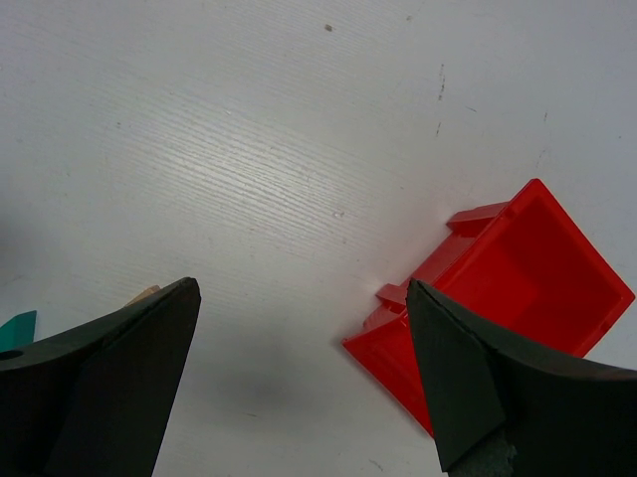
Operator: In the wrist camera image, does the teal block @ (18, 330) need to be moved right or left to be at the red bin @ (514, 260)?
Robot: Right
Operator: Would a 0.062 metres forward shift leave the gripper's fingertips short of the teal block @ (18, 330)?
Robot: Nope
